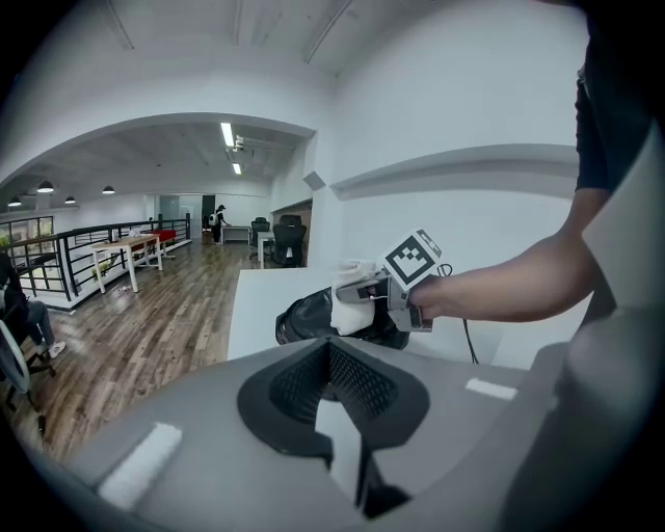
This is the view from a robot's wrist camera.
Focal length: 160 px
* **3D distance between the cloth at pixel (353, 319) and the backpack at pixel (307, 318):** 6.6 in
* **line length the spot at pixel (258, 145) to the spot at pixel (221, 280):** 122.2 in
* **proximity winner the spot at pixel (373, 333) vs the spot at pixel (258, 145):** The spot at pixel (373, 333)
